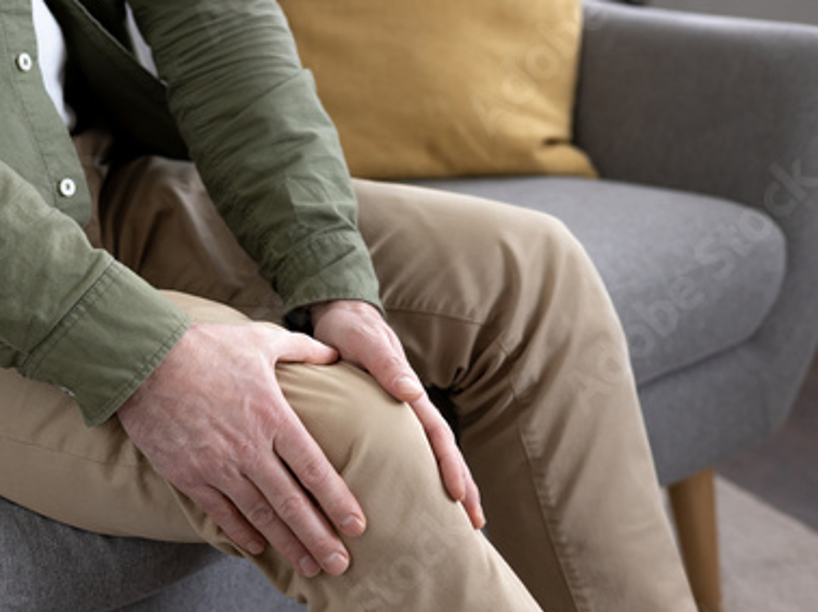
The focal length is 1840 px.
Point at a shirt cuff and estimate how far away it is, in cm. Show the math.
Pixel: (109, 342)
Opposite edges: (63, 388), (161, 295)
Size in the image = √((161 - 63)² + (388 - 295)²) = 135 px
Physical size ≈ 10.5 cm
Distance from the camera = focal length × physical size / size in the image = 1840 × 10.5 / 135 = 143.1 cm
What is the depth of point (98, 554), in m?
1.578
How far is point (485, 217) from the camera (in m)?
1.719
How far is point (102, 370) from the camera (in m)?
1.428
